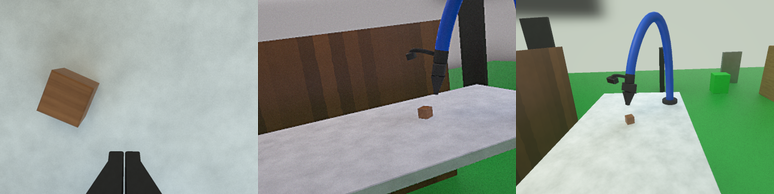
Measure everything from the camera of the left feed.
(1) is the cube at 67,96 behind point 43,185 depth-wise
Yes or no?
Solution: No.
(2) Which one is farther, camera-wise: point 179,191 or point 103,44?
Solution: point 179,191
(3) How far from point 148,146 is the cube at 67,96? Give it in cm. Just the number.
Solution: 9.5
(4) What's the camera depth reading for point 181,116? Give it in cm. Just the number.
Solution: 19.9
